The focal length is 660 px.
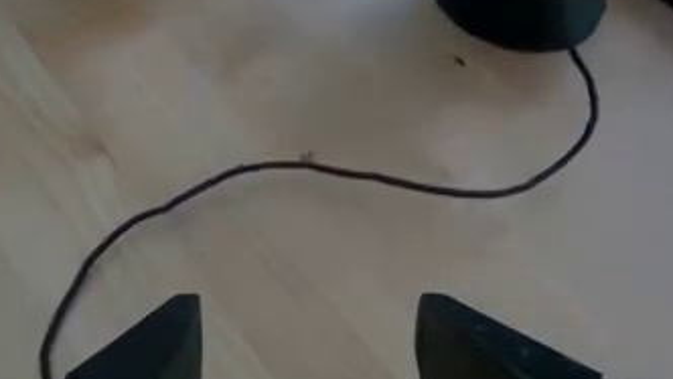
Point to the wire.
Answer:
(284, 165)

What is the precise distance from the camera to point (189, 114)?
0.725ft

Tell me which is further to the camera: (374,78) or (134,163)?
(374,78)

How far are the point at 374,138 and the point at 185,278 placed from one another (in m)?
0.080

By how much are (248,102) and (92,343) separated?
97 mm

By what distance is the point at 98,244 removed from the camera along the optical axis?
19.1 centimetres

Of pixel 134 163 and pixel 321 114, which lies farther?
pixel 321 114

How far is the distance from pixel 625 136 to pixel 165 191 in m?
0.158

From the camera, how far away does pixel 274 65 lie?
23.7cm

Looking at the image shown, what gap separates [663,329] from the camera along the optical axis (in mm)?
205

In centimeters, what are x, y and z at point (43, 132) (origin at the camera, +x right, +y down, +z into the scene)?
(-9.7, -1.9, 20.9)

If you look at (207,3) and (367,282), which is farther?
(207,3)

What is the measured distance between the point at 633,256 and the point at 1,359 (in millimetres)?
191

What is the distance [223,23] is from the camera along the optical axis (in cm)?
24.5

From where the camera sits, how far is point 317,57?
242 mm

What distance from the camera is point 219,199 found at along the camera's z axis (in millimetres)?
205

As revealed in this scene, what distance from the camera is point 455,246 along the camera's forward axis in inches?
8.25

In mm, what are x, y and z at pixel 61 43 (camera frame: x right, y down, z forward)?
(-99, -53, 229)
